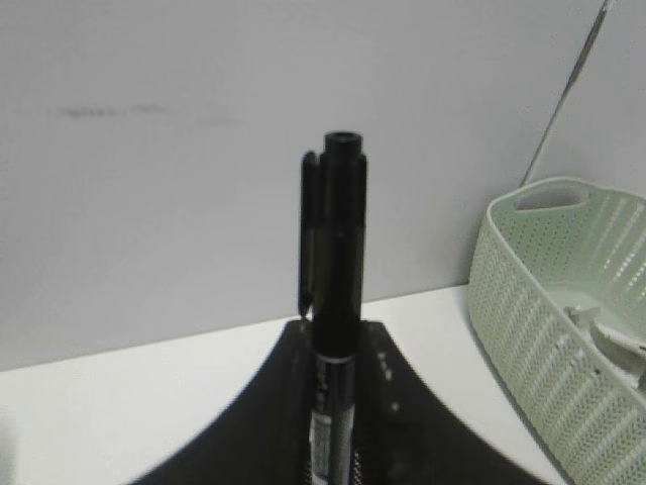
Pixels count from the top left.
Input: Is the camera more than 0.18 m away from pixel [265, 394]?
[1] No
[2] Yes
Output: 1
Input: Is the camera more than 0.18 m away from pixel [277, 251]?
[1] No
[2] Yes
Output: 2
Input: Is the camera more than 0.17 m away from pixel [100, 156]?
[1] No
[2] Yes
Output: 2
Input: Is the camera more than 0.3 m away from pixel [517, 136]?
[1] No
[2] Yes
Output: 2
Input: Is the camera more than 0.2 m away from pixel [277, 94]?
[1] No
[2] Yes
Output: 2
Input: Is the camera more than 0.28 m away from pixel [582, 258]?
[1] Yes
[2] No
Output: 1
